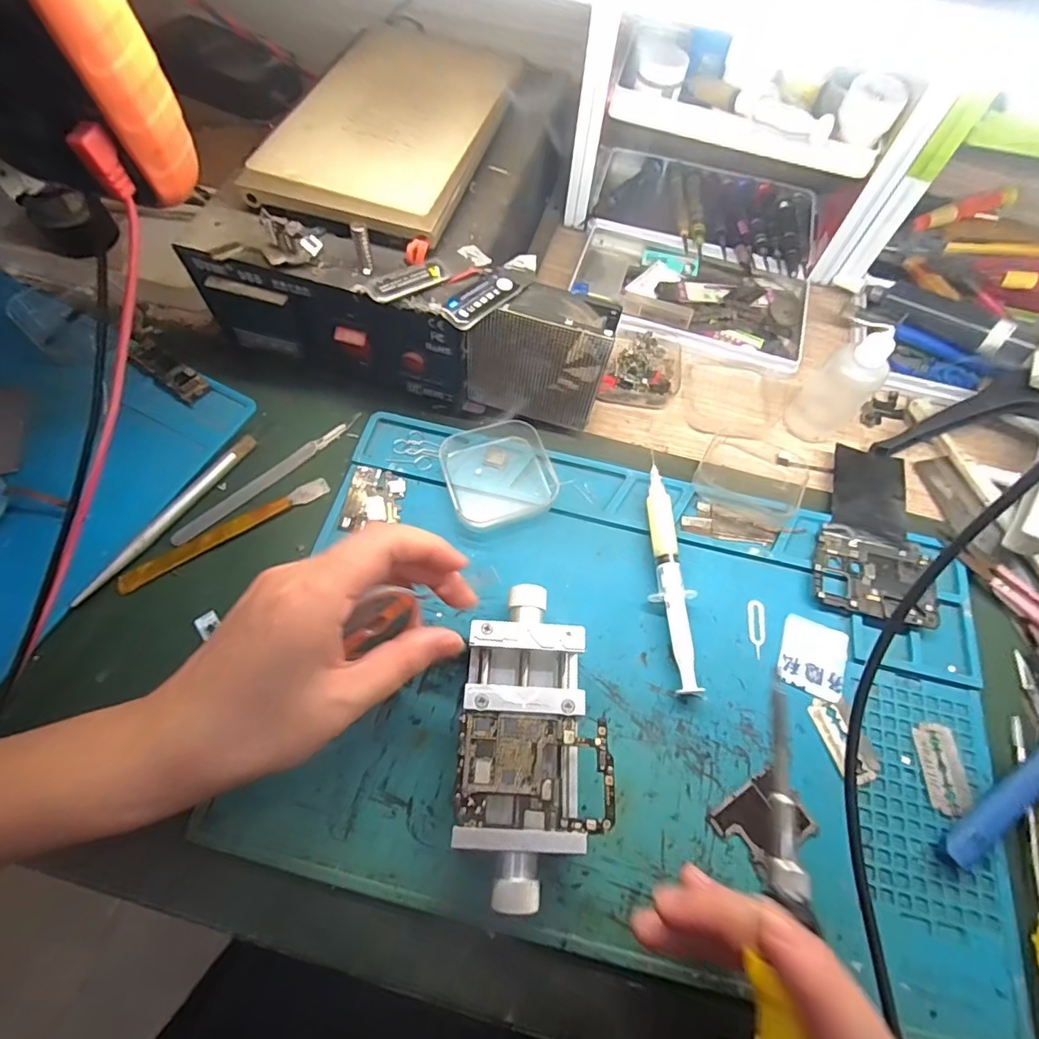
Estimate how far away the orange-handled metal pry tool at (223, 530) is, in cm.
30.5
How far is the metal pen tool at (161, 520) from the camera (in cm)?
30.5
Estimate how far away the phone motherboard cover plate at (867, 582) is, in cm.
31.0
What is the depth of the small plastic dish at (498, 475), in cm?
32.2
